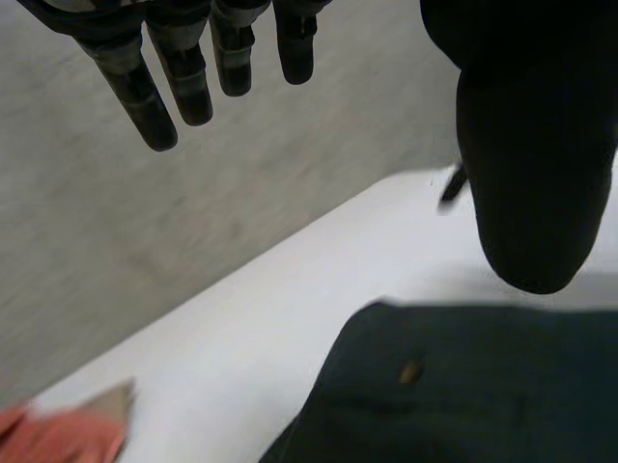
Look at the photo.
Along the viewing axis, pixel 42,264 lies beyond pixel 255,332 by 0.080 m.
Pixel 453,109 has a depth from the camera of 1.130 m.
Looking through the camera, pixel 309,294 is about 0.520 m away.
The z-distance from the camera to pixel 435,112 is 1.078 m.
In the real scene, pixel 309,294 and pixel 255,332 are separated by 0.089 m, point to point.
